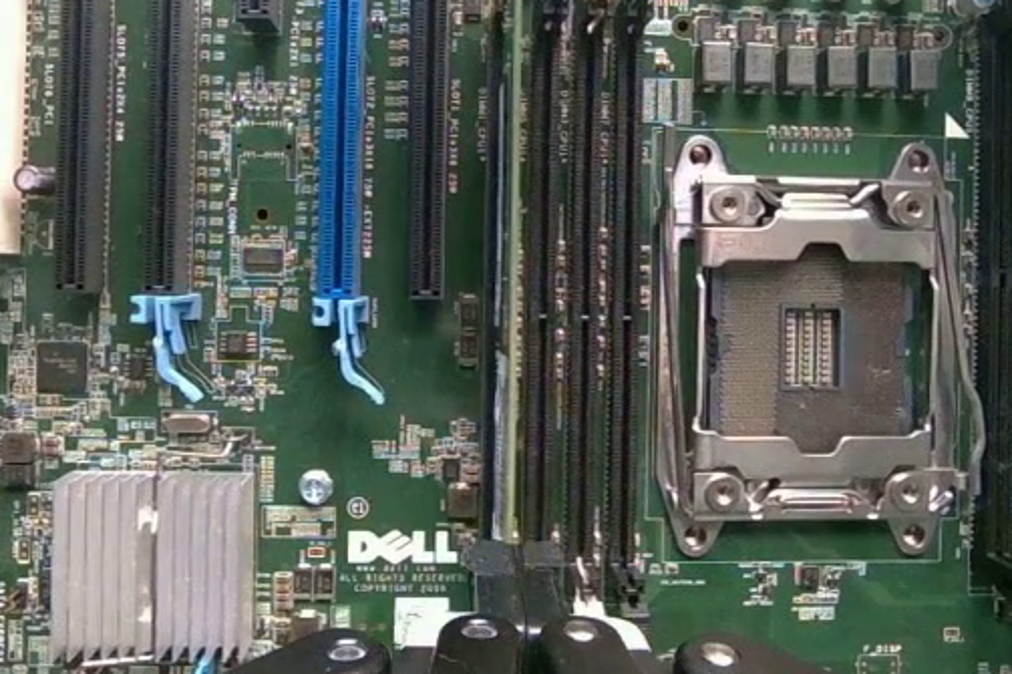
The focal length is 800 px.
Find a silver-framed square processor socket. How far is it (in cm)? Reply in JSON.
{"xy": [811, 339], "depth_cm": 19.7}
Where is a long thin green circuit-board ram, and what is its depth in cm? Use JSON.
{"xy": [514, 276], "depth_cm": 19.2}
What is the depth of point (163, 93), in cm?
18.8
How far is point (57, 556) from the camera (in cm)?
18.0
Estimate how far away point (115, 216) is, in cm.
19.2
